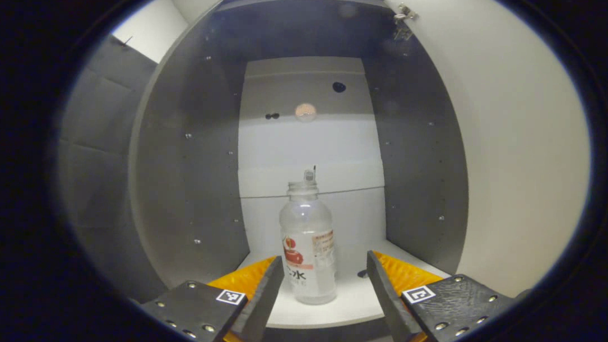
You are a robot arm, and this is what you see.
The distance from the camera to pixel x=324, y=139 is 17.6 in.
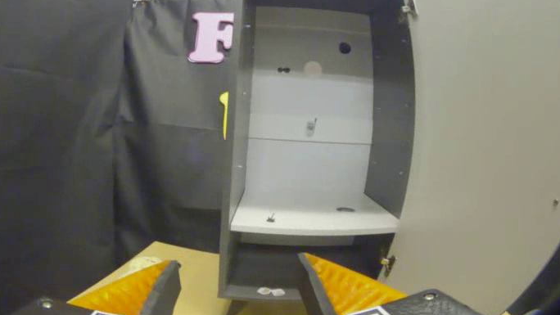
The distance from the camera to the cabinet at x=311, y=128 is 27.5 in.
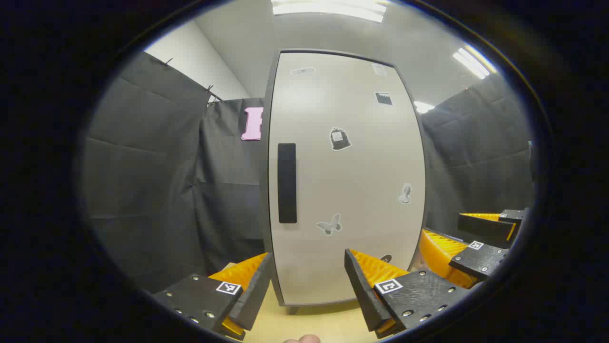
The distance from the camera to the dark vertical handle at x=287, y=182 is 11.3 in.
